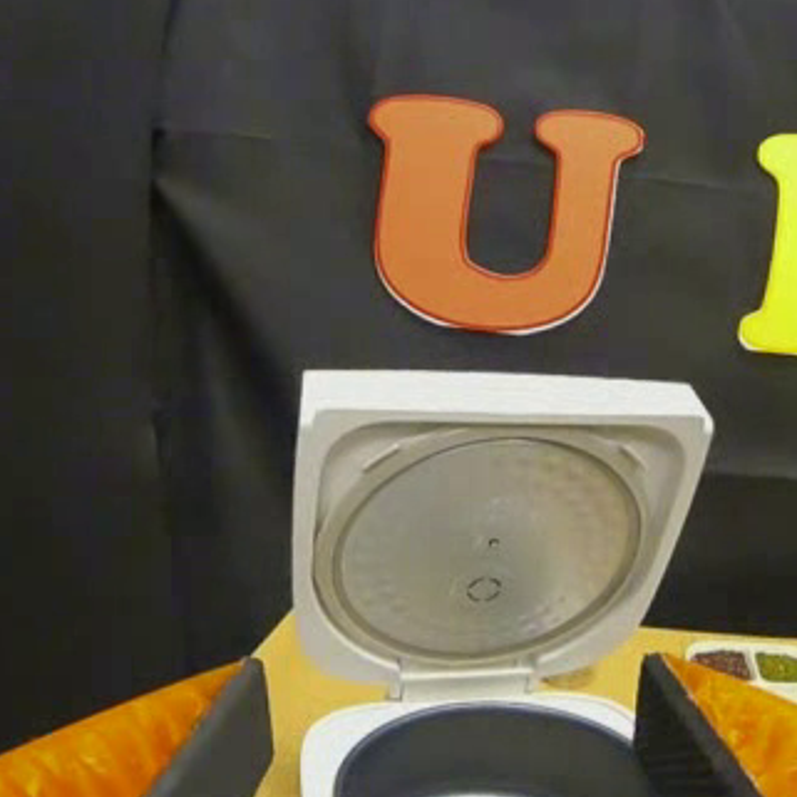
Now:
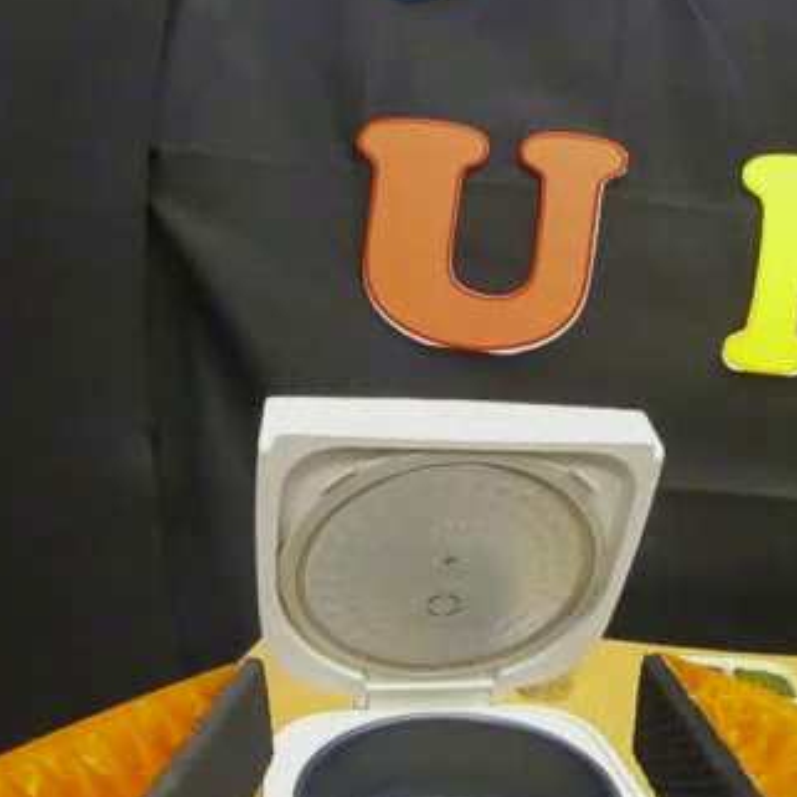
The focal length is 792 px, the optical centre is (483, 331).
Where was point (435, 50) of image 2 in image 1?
[447, 28]
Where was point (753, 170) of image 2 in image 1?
[768, 149]
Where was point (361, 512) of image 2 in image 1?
[403, 491]
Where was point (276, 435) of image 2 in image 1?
[319, 410]
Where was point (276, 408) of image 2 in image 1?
[316, 382]
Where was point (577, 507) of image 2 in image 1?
[623, 483]
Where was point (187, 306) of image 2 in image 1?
[193, 288]
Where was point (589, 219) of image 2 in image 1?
[604, 198]
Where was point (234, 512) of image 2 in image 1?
[247, 501]
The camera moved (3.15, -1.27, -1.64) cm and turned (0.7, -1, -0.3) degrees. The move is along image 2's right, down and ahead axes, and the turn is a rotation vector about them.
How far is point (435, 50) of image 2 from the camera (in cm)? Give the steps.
Match in image 1: (447, 28)
Lens distortion: too large to triangulate
Depth by eye: about 88.8 cm
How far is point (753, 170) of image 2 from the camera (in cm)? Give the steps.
Match in image 1: (768, 149)
Lens distortion: too large to triangulate
Depth by eye: about 87.0 cm
